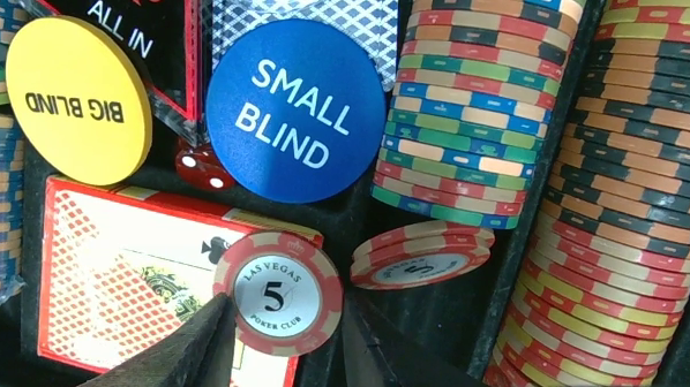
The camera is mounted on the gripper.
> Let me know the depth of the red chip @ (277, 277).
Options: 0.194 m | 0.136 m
0.136 m
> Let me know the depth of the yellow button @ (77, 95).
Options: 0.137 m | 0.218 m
0.137 m
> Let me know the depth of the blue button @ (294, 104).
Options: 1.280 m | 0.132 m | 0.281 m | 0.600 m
0.132 m
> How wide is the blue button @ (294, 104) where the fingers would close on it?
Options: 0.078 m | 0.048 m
0.048 m
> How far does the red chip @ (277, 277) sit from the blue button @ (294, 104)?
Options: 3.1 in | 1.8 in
1.8 in
